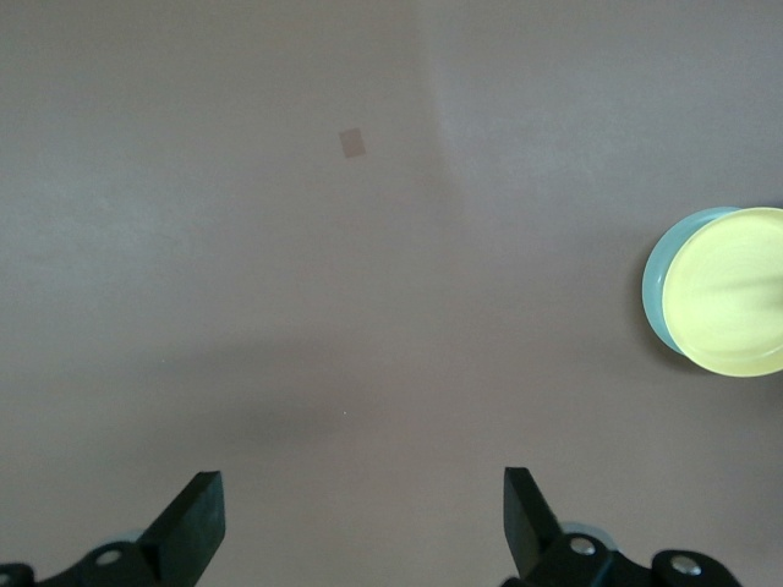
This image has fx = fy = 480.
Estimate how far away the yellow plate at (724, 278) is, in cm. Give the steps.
Real size ≈ 17.9 cm
Edges: (722, 217), (722, 373)
Size in the image = 373 − 217 = 156 px
Depth = focal length × real size ÷ size in the image = 480 × 17.9 ÷ 156 = 55.1 cm
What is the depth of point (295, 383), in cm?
57.4
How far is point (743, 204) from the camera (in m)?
0.543
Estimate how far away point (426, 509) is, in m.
0.594
